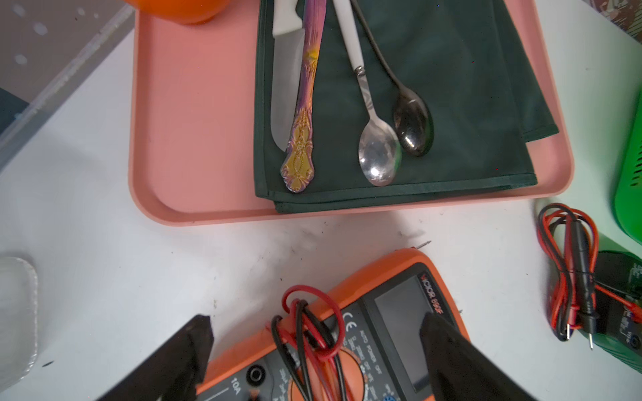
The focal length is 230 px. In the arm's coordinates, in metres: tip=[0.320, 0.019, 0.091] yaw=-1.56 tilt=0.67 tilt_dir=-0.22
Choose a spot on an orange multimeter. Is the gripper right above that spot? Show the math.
Orange multimeter: at (386, 297)
Where the gripper would land: (304, 297)
Offset right in the image ≈ 0.051 m
Offset up in the image ≈ -0.002 m
Image right, in the arm's axes = (cos(yaw), sin(yaw)) = (cos(-1.56), sin(-1.56)) = (0.011, -1.000)
Image up, in the arm's axes = (-sin(yaw), cos(yaw)) = (1.000, 0.011)
Move = offset right * image right + offset up * image up = 0.051 * (0.011, -1.000) + (-0.002) * (1.000, 0.011) = (-0.001, -0.051) m
Goal = tip + move = (0.320, 0.019) + (-0.001, -0.051) = (0.319, -0.032) m
Distance to move = sqrt((-0.001)^2 + (-0.051)^2) = 0.051 m
Lined up (within 0.02 m)? 0.051 >= 0.02, so no
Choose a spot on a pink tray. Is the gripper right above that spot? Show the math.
Pink tray: at (192, 102)
Where the gripper would land: (304, 297)
Offset right in the image ≈ -0.087 m
Offset up in the image ≈ 0.135 m
Image right, in the arm's axes = (cos(yaw), sin(yaw)) = (cos(-1.56), sin(-1.56)) = (0.011, -1.000)
Image up, in the arm's axes = (-sin(yaw), cos(yaw)) = (1.000, 0.011)
Move = offset right * image right + offset up * image up = -0.087 * (0.011, -1.000) + 0.135 * (1.000, 0.011) = (0.134, 0.088) m
Goal = tip + move = (0.320, 0.019) + (0.134, 0.088) = (0.454, 0.107) m
Distance to move = sqrt(0.134^2 + 0.088^2) = 0.160 m
Lined up (within 0.02 m)? 0.160 >= 0.02, so no
